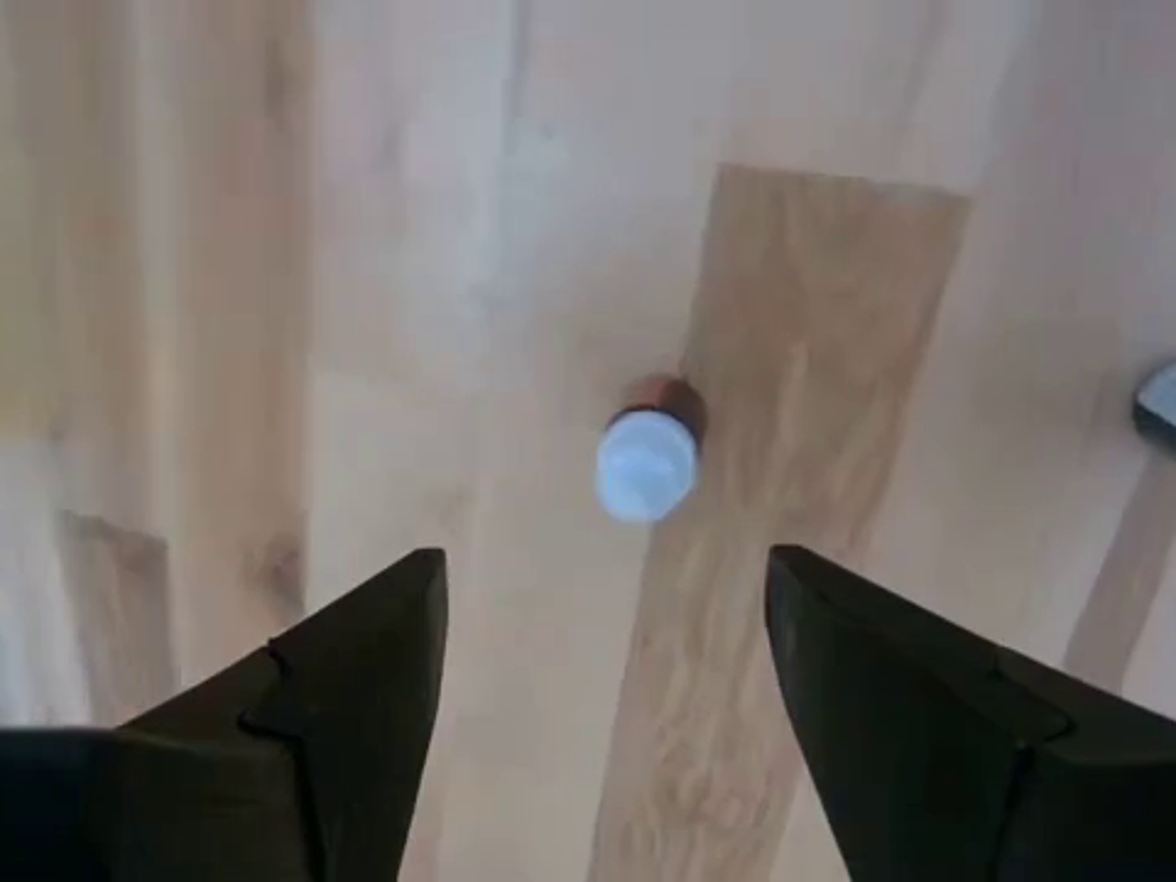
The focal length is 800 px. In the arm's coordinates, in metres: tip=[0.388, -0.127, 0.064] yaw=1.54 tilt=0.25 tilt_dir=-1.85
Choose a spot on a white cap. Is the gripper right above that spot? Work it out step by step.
White cap: pixel (645, 466)
Spot straight below the gripper: (640, 515)
Error right in the image: about 0.000 m
Error up in the image: about 0.008 m
Image right, in the arm's axes = (cos(yaw), sin(yaw)) = (cos(1.54), sin(1.54)) = (0.031, 1.000)
Image up, in the arm's axes = (-sin(yaw), cos(yaw)) = (-1.000, 0.031)
Move = error right * image right + error up * image up = 0.000 * (0.031, 1.000) + 0.008 * (-1.000, 0.031) = (-0.008, 0.000) m
New position = tip + move = (0.388, -0.127) + (-0.008, 0.000) = (0.380, -0.127) m
Distance to move = sqrt((-0.008)^2 + 0.000^2) = 0.008 m
Lined up (within 0.02 m)? 0.008 < 0.02, so yes
